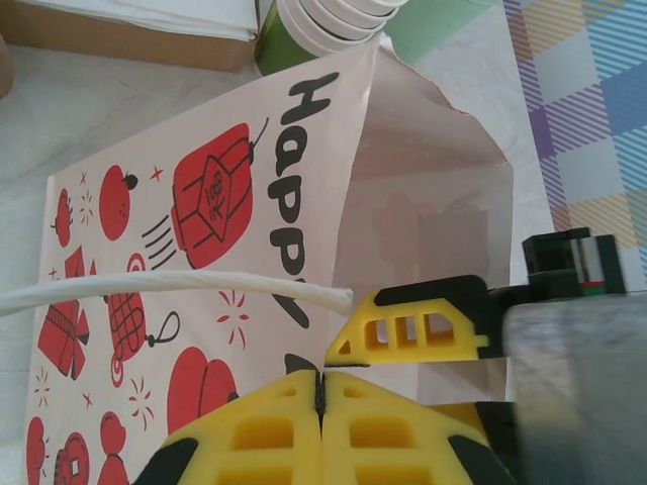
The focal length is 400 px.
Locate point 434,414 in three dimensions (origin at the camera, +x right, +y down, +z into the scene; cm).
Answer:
(2.0, 3.0, 6.9)

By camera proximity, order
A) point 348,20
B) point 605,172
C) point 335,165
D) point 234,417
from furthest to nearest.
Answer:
point 605,172 > point 348,20 > point 335,165 > point 234,417

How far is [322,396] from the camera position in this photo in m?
0.076

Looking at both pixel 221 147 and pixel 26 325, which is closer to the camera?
pixel 221 147

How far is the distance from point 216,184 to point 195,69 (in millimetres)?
308

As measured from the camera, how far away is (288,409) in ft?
0.233

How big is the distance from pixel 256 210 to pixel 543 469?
10.5 centimetres

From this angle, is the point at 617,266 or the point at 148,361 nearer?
the point at 617,266

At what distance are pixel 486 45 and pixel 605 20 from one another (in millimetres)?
175

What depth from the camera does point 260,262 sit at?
4.46 inches

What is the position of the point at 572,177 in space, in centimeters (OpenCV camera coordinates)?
(43.4, -11.3, 66.9)

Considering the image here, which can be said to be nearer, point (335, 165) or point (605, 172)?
point (335, 165)

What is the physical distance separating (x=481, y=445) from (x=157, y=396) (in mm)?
129

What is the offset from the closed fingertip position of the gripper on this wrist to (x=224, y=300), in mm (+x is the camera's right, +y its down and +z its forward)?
(-30, -17, 33)

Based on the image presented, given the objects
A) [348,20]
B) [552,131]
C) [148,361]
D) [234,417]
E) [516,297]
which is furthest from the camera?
[552,131]

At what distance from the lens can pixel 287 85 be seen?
0.114m

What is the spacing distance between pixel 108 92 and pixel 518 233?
552mm

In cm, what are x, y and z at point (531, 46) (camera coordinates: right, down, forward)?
(37.6, -34.7, 69.2)

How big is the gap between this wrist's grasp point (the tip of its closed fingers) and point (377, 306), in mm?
54

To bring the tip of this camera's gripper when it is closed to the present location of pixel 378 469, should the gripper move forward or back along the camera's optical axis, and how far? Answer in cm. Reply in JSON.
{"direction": "back", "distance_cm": 3.7}

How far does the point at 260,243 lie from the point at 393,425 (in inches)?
2.47

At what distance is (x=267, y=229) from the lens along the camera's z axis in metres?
0.112

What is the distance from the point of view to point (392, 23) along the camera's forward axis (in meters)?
0.438

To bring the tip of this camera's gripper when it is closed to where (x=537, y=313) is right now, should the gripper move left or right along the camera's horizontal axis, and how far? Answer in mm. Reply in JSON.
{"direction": "right", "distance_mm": 58}

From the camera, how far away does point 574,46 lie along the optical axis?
0.635 meters

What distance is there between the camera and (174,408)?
14.2 cm

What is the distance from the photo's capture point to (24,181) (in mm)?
309
